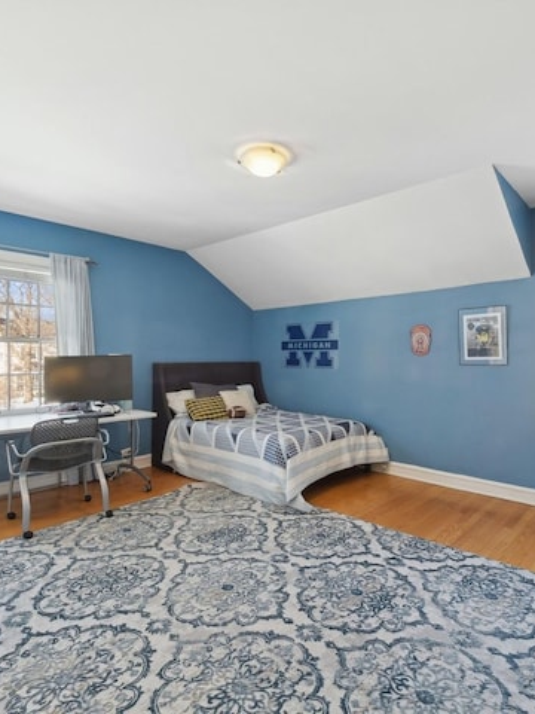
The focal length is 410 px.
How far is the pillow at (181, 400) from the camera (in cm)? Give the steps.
Opposite edges: (165, 397), (195, 397)
Physical size ≈ 32.4 cm
Size in pixels = 195 − 165 = 30 px
Distance = focal length × physical size ÷ size in pixels = 410 × 32.4 ÷ 30 = 442.8 cm
